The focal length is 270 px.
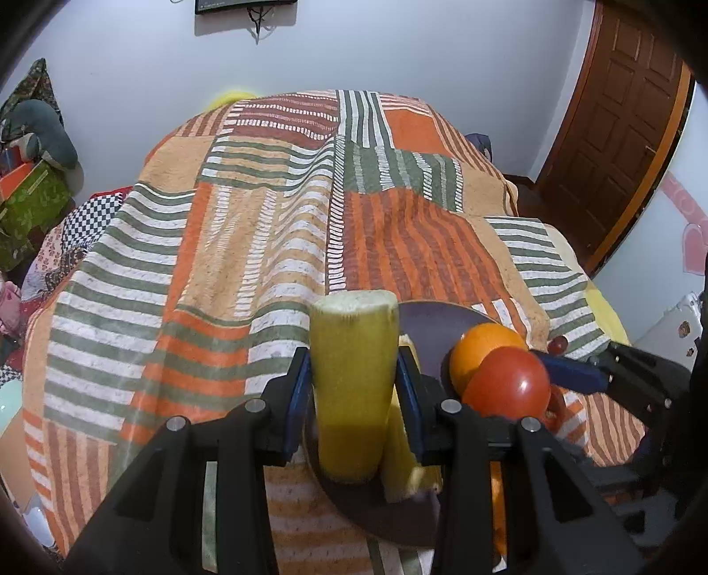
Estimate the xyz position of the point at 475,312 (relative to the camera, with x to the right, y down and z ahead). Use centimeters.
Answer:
(10.7, 2.4, 22.5)

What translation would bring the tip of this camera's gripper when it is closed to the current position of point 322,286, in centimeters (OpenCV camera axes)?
(-2.9, -3.4, 11.5)

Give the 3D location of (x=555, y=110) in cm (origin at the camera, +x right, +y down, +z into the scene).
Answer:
(151.8, -133.2, 131.3)

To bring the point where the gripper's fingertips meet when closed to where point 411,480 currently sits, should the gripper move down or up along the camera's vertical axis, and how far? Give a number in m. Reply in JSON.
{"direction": "down", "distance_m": 0.066}

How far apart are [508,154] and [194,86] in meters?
1.992

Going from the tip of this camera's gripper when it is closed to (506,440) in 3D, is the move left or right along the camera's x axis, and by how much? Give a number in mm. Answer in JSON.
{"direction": "right", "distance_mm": 45}

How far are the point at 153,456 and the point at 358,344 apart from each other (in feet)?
0.260

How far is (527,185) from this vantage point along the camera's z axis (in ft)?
6.106

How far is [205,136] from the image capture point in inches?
13.03

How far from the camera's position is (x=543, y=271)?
29.4cm

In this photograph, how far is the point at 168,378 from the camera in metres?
0.158

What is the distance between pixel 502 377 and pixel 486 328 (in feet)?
0.231

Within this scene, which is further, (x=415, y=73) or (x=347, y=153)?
(x=415, y=73)

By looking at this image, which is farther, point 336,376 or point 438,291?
point 438,291

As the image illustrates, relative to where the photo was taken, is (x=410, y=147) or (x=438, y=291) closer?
(x=438, y=291)

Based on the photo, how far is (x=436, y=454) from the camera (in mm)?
64

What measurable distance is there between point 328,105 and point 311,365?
523 mm

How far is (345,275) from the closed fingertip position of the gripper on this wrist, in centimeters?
13.0

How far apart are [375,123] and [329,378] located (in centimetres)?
49.6

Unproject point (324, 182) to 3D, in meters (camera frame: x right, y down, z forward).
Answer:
(-0.037, -0.122, 0.304)

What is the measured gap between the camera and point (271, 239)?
11.01 inches

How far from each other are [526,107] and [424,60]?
0.885m

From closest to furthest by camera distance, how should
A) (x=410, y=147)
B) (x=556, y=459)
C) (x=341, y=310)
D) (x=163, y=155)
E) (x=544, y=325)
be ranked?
(x=556, y=459)
(x=341, y=310)
(x=544, y=325)
(x=163, y=155)
(x=410, y=147)

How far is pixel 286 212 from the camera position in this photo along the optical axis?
0.299 metres

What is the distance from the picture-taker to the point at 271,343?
187 millimetres

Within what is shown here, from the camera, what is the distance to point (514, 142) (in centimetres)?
151.2

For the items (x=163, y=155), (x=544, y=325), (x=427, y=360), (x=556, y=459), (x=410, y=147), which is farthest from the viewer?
(x=410, y=147)
